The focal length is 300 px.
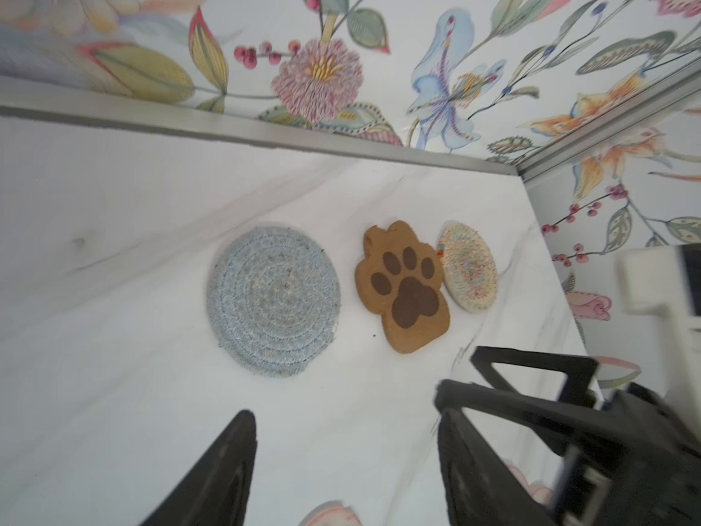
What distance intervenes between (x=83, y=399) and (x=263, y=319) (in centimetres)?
10.5

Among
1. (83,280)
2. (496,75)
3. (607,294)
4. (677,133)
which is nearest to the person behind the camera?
(83,280)

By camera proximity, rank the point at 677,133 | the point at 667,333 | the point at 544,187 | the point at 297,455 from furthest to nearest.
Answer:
the point at 544,187
the point at 677,133
the point at 297,455
the point at 667,333

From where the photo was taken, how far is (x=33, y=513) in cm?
14.5

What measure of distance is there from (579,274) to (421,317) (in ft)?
1.367

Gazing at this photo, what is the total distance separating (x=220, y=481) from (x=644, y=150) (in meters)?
0.657

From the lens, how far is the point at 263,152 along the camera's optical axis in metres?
0.268

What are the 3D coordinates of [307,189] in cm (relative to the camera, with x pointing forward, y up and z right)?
(28.3, 6.4, -4.1)

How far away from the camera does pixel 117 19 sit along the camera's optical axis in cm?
19.4

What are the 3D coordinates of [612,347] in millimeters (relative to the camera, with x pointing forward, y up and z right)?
(522, -132, 441)

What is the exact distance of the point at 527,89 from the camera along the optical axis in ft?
1.293

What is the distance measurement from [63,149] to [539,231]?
0.600 m

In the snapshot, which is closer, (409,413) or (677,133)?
(409,413)

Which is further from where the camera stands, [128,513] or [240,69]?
[240,69]

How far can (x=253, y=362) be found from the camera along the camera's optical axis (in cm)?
21.5

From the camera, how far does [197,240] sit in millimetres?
218

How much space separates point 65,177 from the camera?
0.610ft

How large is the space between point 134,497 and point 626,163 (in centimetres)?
69.3

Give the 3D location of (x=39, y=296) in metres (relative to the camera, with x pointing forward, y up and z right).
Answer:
(0.165, -0.017, -0.171)

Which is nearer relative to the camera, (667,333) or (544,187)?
(667,333)

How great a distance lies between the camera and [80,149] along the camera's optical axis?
0.194 m

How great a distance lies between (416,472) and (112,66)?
0.381 meters

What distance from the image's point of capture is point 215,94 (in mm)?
265
